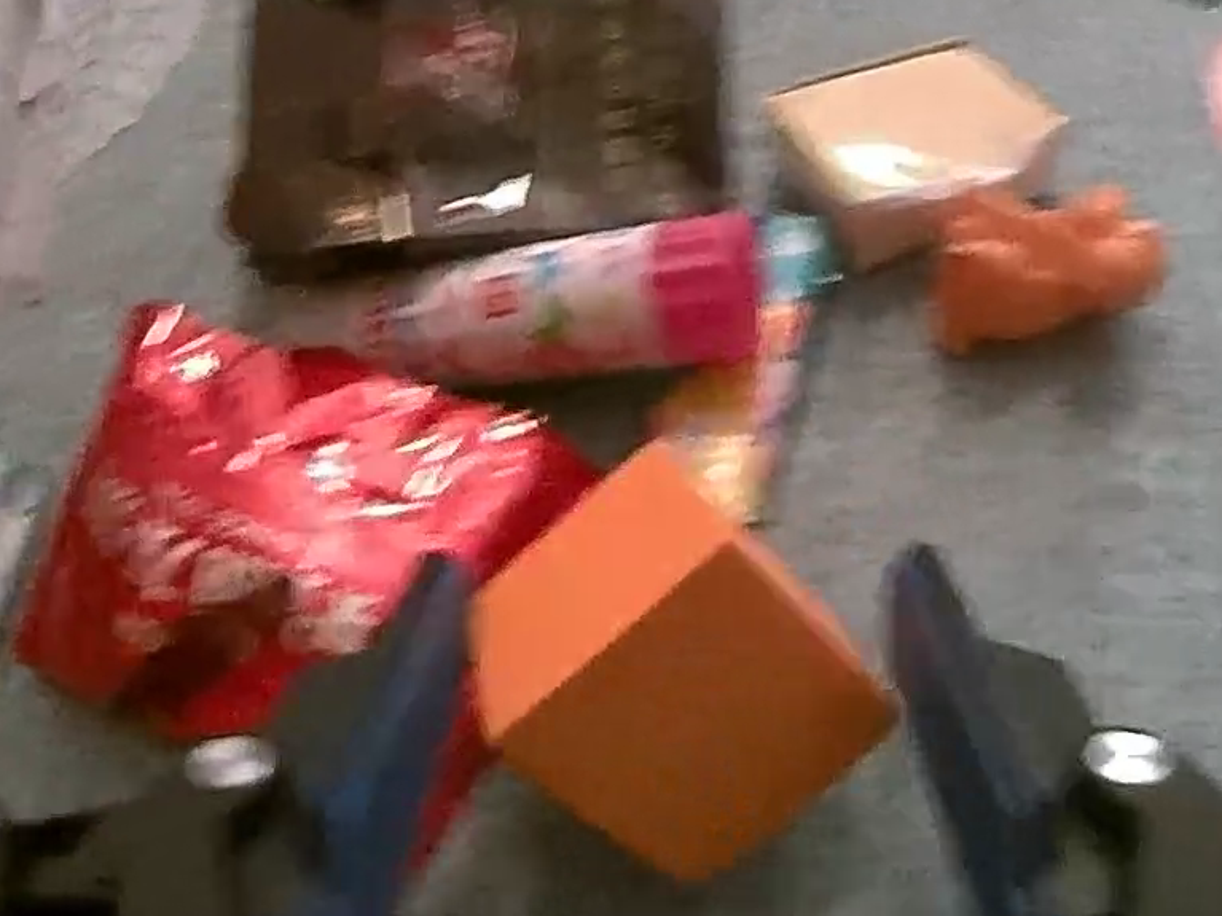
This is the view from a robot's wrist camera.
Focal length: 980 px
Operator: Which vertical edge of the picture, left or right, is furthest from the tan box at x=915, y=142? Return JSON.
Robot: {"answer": "left"}
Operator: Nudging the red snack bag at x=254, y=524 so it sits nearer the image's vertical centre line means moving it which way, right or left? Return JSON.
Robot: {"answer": "right"}
